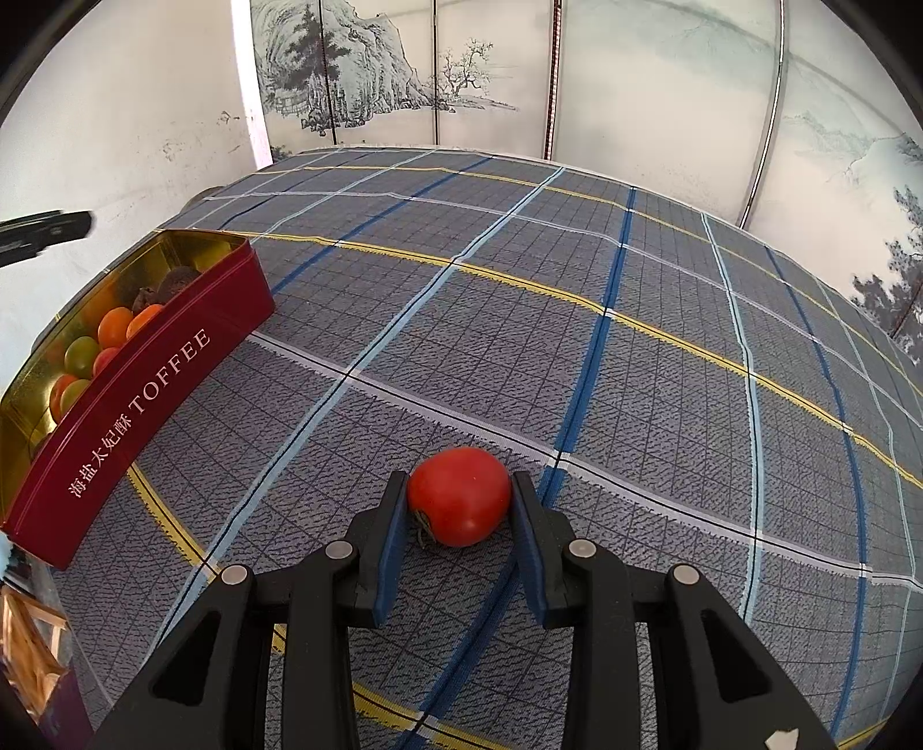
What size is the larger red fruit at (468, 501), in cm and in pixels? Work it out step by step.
True size ≈ 2.9 cm
Edges: (430, 457), (493, 530)
Size in pixels = √((493 − 430)² + (530 − 457)²) = 96 px
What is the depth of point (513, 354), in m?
0.174
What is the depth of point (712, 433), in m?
0.142
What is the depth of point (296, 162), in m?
0.500
